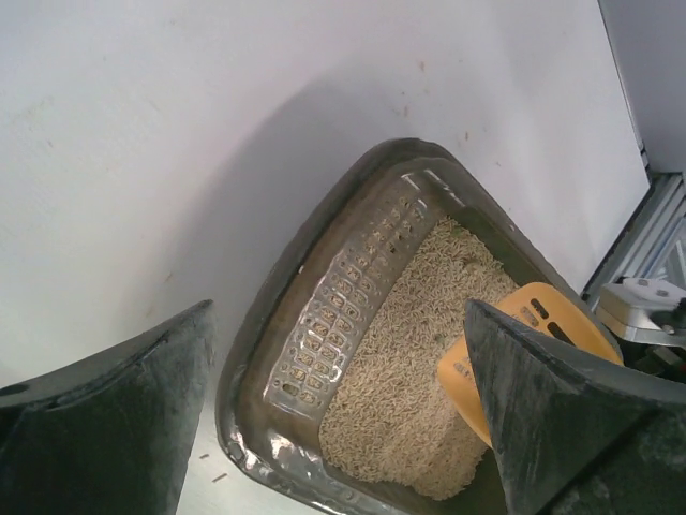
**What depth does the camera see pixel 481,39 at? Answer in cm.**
The camera is 39.8 cm from pixel 481,39.

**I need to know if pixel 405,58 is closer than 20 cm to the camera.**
no

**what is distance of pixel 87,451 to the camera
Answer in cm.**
The depth is 7.7 cm.

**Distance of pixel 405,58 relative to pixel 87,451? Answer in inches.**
They're about 14.1 in apart.

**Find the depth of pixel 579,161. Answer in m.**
Looks like 0.510 m.

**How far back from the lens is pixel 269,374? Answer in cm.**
Pixel 269,374 sits about 24.4 cm away.

